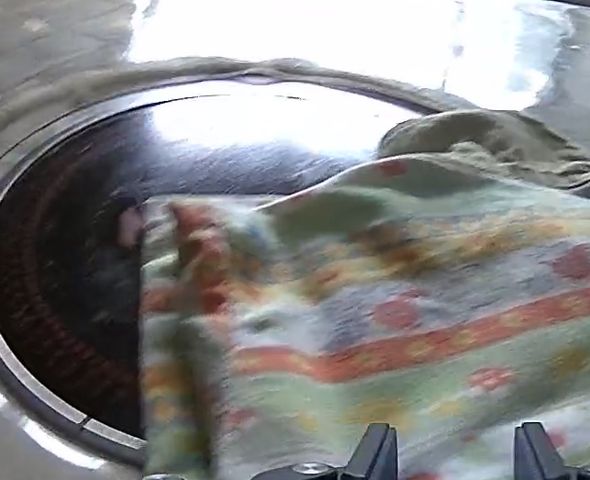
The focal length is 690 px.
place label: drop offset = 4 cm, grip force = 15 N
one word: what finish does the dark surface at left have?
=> Glossy
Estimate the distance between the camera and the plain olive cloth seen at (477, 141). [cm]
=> 30.2 centimeters
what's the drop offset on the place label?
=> 4 cm
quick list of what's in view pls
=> patterned cloth, plain olive-grey cloth, round black glossy surface, gripper jaws
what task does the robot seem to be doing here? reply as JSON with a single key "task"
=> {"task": "handling or folding a cloth"}
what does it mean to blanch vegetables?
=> boil briefly, then chill in ice water
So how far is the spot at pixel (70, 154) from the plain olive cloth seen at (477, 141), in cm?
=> 18.8 centimeters
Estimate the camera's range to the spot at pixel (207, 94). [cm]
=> 36.1 centimeters
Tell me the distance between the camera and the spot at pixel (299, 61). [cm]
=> 40.2 centimeters
